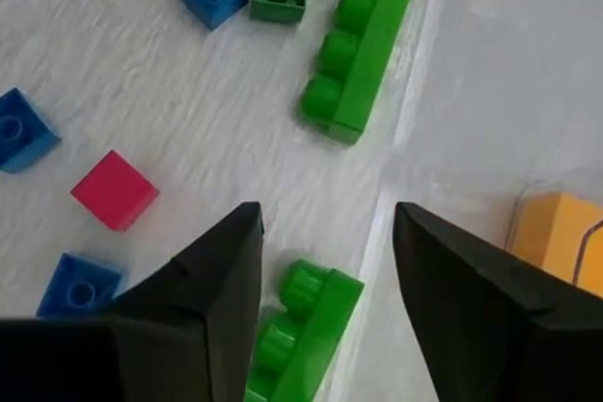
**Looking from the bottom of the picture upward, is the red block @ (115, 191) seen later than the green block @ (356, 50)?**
no

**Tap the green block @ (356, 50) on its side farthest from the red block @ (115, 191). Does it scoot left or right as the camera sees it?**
left

